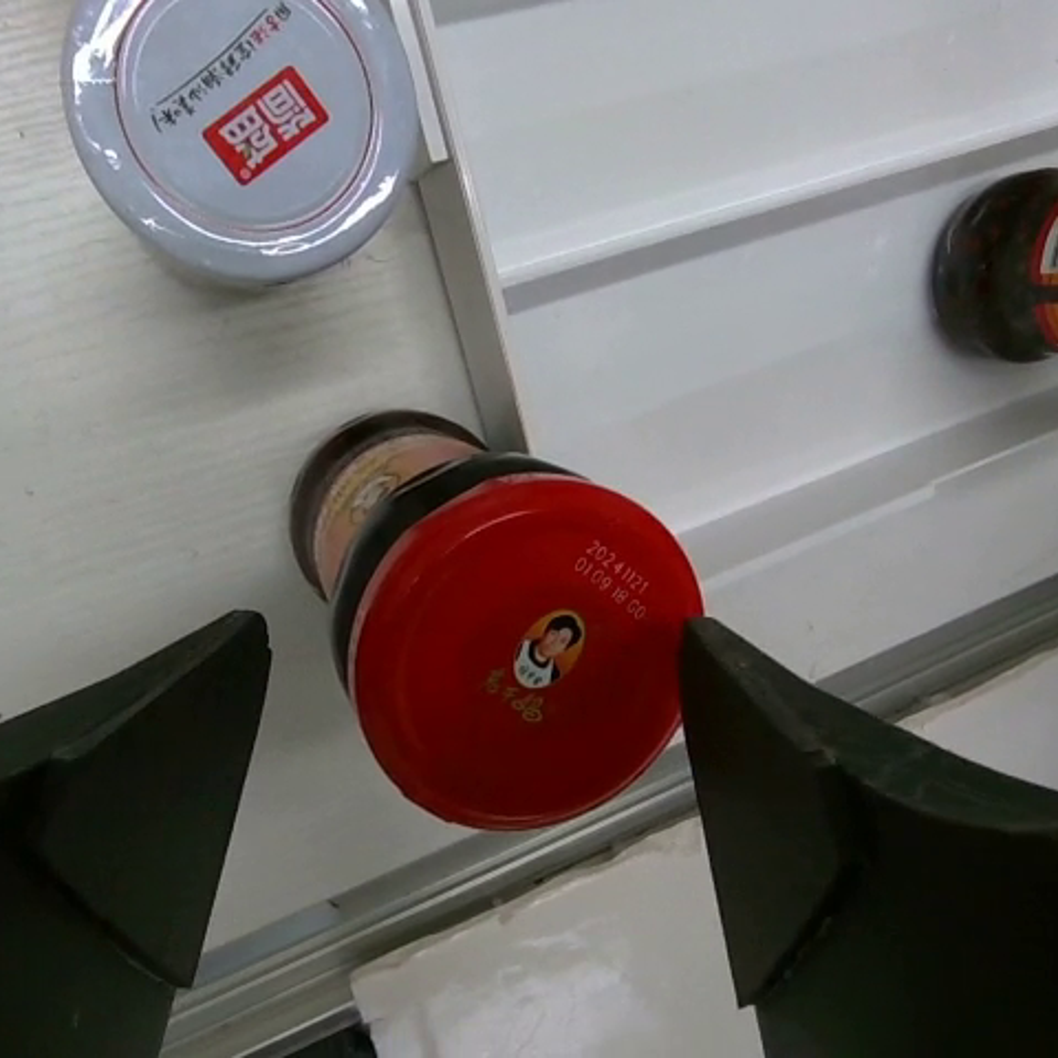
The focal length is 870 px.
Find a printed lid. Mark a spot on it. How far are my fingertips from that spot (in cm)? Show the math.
Where the fingertips would meet: pixel (467, 635), depth ≈ 14.9 cm
Printed lid: pixel (519, 627), depth ≈ 14.6 cm
Forward = object depth − fingertip depth = 14.6 − 14.9 = -0.3 cm
Right of the fingertips ≈ 0.9 cm
Down from the fingertips ≈ -0.2 cm
Distance = √(forward² + right² + down²) = √((-0.3)² + 0.9² + (-0.2)²) = 1.0 cm
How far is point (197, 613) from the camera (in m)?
0.264
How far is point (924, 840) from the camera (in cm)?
6.1
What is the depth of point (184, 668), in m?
0.114
